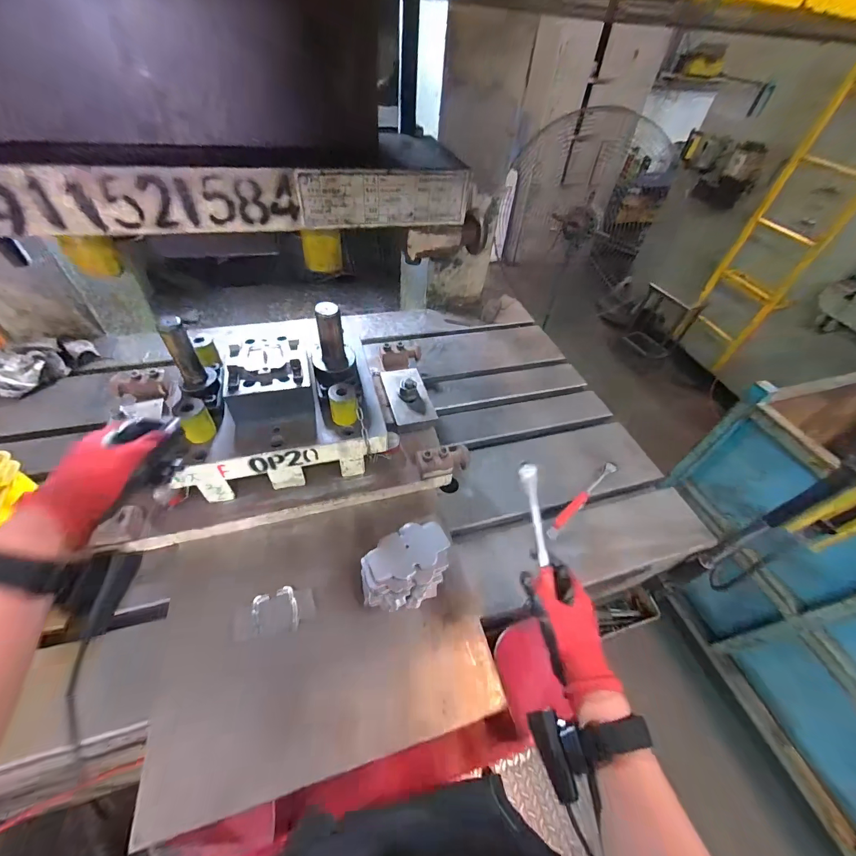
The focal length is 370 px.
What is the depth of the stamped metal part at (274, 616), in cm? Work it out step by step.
Endpoints: (233, 622), (315, 603)
Real size: about 11.8 cm
Size in pixels = sqrt((315 - 233)^2 + (622 - 603)^2) = 84 px
Distance = focal length * real size / size in pixels = 370 * 11.8 / 84 = 52.0 cm
